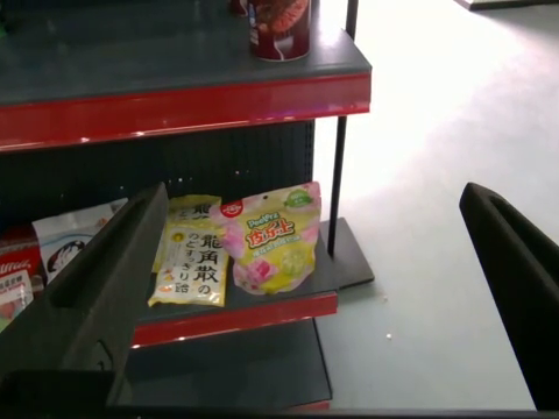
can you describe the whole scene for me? dark shelves with shiny red front edges fill the left side, with several colorful packages leaning on a lower shelf and a dark red canister on the one above. to the right there's a pale, bright floor. two dark gripper fingers come in from the left and right sides.
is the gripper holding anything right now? no, the gripper's jaws are open and not holding anything.
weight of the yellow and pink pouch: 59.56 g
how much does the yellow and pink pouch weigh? it weighs 59.56 g.
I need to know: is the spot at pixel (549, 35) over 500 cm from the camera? No
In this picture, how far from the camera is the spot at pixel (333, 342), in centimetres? 115.1 cm.
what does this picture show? a gripper with its dark jaws open in front of a store-style shelf with red edges, with packaged snacks and candy on it.
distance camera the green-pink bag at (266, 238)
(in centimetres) Its depth is about 62.1 cm.
